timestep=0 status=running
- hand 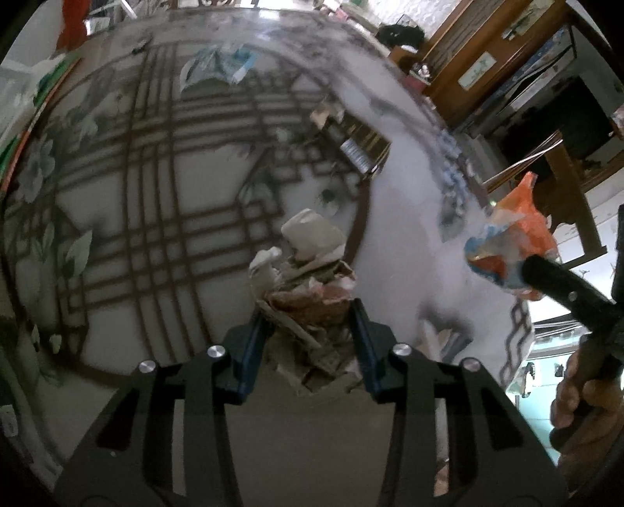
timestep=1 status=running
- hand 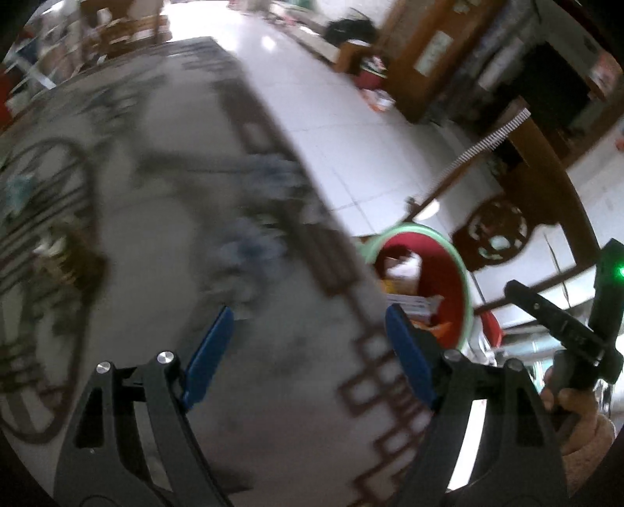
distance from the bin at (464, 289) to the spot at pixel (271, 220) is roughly 0.371 meters
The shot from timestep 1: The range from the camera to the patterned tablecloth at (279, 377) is 0.168 meters.
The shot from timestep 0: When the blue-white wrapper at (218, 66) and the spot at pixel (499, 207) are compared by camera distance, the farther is the blue-white wrapper at (218, 66).
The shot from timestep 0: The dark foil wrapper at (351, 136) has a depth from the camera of 0.211 meters.
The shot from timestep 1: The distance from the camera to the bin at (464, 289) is 0.374 meters.
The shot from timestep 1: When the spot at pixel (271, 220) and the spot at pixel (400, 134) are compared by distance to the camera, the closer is the spot at pixel (271, 220).
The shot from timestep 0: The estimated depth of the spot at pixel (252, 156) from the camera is 0.192 meters.
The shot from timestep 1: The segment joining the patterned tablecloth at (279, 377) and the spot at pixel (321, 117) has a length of 1.673 meters.
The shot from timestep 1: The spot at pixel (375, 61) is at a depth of 1.642 meters.
